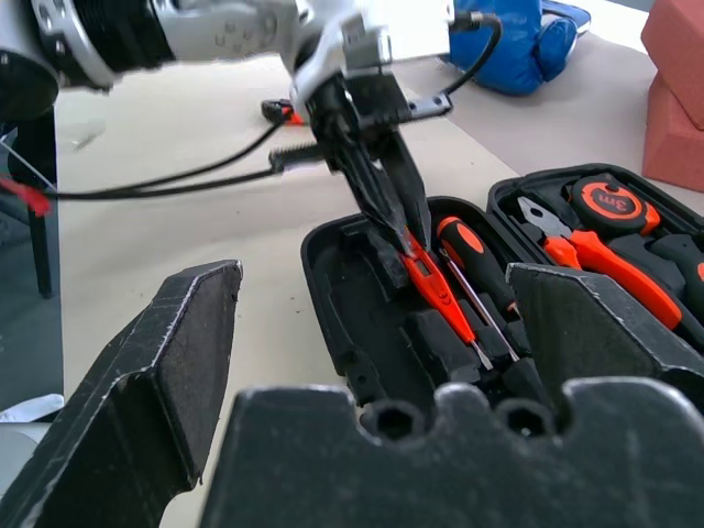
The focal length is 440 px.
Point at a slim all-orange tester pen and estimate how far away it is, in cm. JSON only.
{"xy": [438, 288], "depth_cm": 26.9}
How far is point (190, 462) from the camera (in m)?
0.067
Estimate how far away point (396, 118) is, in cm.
24.4
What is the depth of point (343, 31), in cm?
21.5
